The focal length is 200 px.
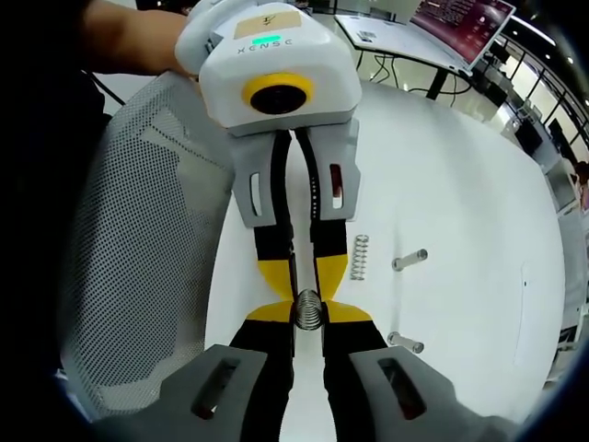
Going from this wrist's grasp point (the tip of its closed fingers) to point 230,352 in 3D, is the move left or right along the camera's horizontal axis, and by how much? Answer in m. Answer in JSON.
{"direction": "left", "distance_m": 0.029}

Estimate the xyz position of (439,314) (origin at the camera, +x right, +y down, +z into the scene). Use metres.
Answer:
(0.178, 0.127, 0.181)

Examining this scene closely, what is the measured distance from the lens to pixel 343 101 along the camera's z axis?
2.92 inches

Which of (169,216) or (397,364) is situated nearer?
(397,364)

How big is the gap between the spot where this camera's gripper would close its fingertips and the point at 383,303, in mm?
117

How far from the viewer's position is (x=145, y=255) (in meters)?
0.150

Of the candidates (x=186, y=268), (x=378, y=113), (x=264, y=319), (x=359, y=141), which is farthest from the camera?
(x=378, y=113)

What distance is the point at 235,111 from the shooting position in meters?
0.076

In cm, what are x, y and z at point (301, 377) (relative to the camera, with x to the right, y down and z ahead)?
(0.0, 17.5, 15.8)

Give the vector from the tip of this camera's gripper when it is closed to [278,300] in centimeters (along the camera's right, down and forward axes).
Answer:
(-2.9, 2.9, 6.8)

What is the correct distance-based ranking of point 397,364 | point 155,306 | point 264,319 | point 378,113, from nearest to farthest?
1. point 397,364
2. point 264,319
3. point 155,306
4. point 378,113

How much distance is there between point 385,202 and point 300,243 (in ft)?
0.412

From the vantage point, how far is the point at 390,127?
1.004ft

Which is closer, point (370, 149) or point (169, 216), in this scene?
point (169, 216)

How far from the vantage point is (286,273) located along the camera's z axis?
0.121 m

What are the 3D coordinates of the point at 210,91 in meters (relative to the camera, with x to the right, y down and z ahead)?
(-0.037, -0.051, 0.061)

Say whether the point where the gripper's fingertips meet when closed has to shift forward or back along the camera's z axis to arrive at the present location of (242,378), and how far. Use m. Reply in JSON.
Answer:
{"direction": "back", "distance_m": 0.084}

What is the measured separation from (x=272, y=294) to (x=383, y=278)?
0.415 ft

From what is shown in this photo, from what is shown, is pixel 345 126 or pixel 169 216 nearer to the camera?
pixel 345 126

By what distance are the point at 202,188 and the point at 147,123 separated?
0.375ft

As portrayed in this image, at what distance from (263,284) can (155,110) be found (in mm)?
230

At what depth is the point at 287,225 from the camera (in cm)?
12.7

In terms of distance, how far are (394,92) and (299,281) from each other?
467 millimetres

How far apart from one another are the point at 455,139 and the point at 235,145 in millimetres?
456

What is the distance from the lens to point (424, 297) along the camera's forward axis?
0.192m

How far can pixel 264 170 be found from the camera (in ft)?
0.371

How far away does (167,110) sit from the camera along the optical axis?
15.6cm
